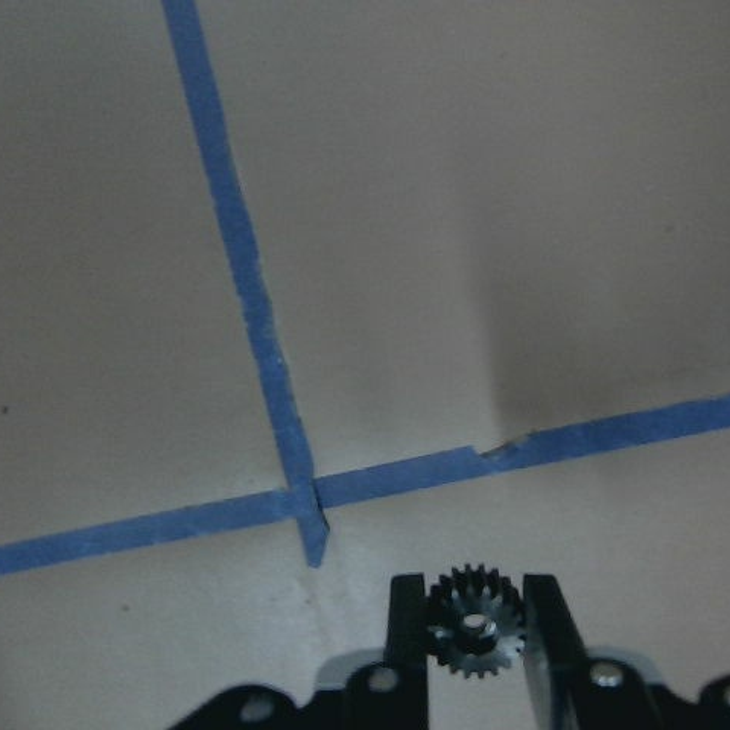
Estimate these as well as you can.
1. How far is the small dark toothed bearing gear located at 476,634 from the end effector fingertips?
1.0 centimeters.
